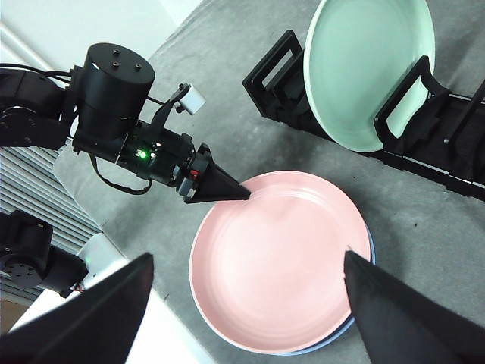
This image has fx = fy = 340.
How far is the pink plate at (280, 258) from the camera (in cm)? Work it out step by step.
Actual size ≈ 20.7 cm
Edge pixels: (248, 350), (310, 174)
Size in the image = sqrt((310 - 248)^2 + (350 - 174)^2) = 187 px
Depth = focal length * actual size / size in the image = 340 * 20.7 / 187 = 37.6 cm
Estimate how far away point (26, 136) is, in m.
0.332
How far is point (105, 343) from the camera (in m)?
0.090
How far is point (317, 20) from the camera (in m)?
0.339
